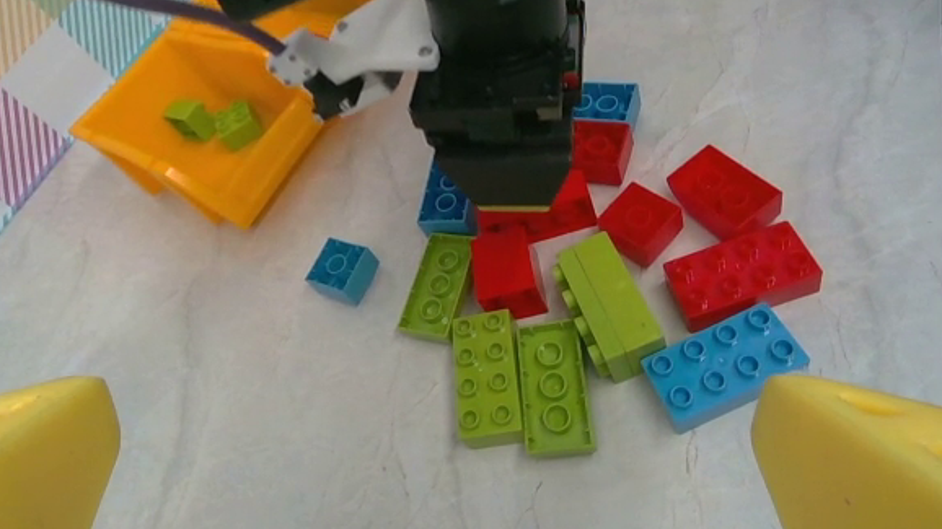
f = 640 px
Q: i need the depth for the small blue square brick at (343, 274)
A rough figure will do.
A: 390 mm
Q: real length of the lime green brick at (483, 337)? A rough figure will do.
A: 64 mm
Q: The lime green brick at (483, 337) — how wide is it in reality? A rough figure will do.
A: 30 mm
Q: Am I right that the small blue square brick at (343, 274) is wider than 50 mm?
A: no
Q: Need depth of the lime green brick at (483, 337) from the camera. A rough figure will do.
A: 333 mm
